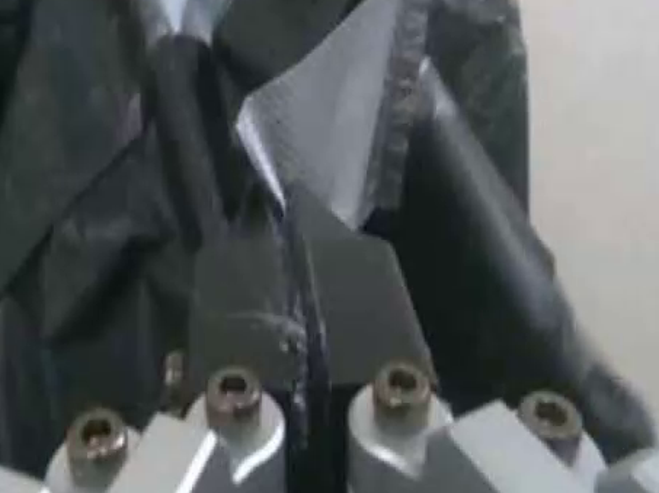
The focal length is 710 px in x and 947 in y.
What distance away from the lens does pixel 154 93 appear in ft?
0.647

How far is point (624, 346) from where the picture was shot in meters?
0.622

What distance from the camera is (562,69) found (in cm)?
50.3

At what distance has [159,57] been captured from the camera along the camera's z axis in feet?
0.642

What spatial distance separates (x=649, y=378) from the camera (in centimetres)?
65.8

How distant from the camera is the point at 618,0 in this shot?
0.523 metres

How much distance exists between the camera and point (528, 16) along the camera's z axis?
18.68 inches

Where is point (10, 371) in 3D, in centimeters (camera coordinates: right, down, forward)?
(-9.8, 2.9, 20.6)

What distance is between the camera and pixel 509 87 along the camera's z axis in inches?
12.91

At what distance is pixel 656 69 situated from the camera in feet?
1.851
